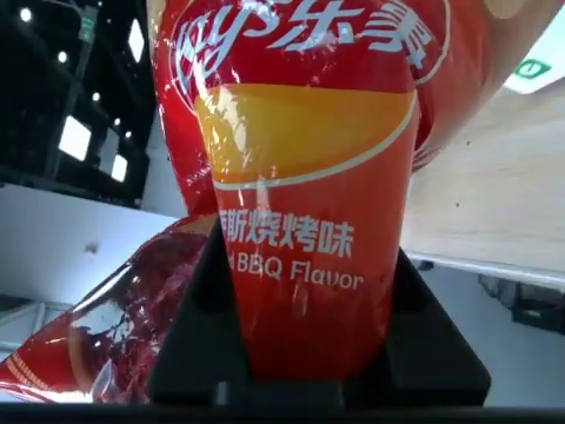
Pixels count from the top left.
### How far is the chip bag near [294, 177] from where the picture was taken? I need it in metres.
The camera is 0.066 metres from the chip bag near [294, 177].

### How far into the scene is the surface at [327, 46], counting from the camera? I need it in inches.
Roughly 2.6 inches from the viewpoint.

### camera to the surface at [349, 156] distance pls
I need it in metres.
Somewhere near 0.066 metres.

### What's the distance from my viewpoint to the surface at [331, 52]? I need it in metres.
The surface at [331, 52] sits about 0.066 metres away.

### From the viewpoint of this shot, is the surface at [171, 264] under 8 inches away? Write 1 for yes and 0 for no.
1

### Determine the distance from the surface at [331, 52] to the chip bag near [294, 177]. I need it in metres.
~0.022 metres

